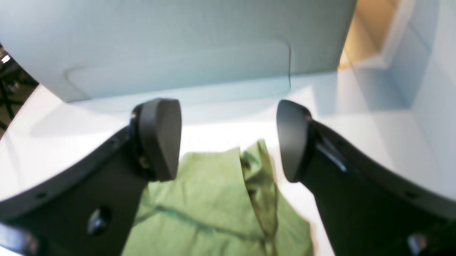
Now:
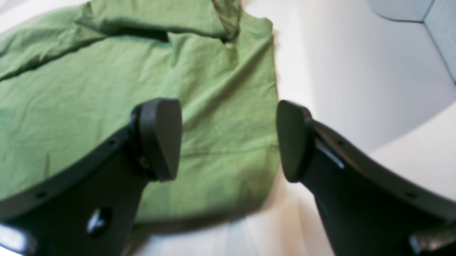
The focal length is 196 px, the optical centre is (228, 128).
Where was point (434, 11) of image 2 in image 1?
out of view
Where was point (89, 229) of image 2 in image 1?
on the gripper
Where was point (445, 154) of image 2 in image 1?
out of view
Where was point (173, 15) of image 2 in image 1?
[216, 214]
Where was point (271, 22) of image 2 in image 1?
[305, 217]
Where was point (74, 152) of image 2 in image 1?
out of view
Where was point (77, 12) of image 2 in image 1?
hidden
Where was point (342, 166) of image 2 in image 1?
on the gripper
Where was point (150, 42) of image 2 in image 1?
[195, 228]
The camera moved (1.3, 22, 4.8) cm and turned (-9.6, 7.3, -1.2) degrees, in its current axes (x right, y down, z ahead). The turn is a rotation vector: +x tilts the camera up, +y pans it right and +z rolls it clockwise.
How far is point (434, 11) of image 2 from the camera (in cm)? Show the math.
Match in image 1: out of view, so can't triangulate
Depth by eye ≈ 22.0 cm
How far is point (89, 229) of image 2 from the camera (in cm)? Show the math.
Match in image 1: it moves with the camera, so can't triangulate
Depth by eye ≈ 5.9 cm
